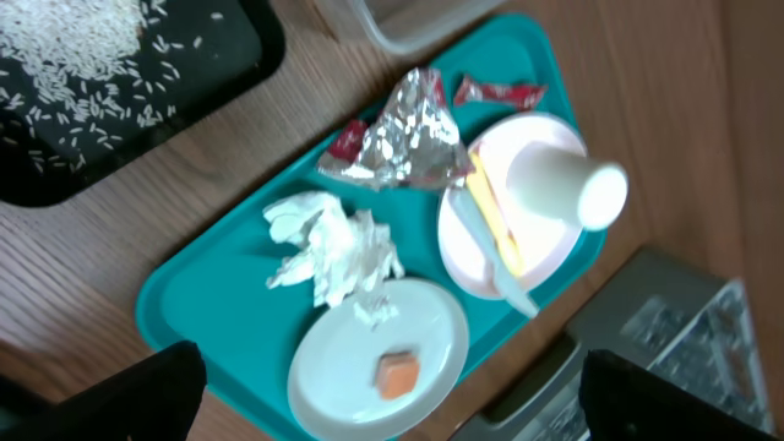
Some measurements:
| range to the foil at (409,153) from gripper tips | 230 mm |
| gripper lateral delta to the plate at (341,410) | 52 mm left |
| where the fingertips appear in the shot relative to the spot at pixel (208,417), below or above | above |
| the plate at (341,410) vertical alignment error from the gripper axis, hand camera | 275 mm down |
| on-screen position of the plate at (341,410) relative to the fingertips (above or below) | below |
